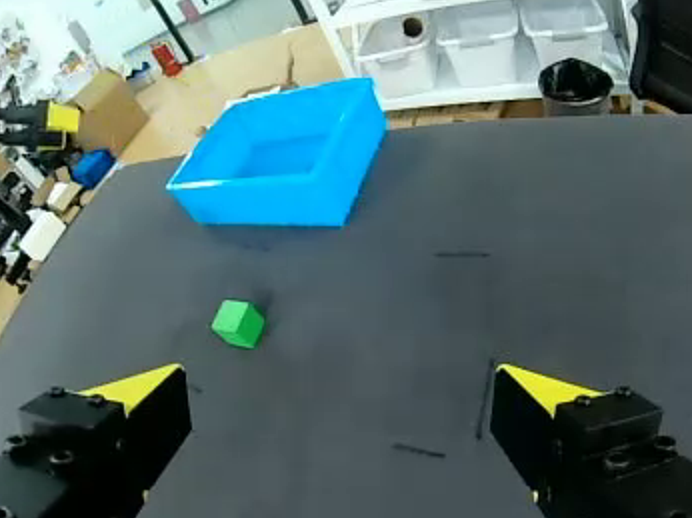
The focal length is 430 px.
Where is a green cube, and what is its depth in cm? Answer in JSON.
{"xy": [237, 325], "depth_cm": 33.9}
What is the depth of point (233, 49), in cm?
355.6
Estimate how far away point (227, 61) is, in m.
3.343
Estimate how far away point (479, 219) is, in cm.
35.6
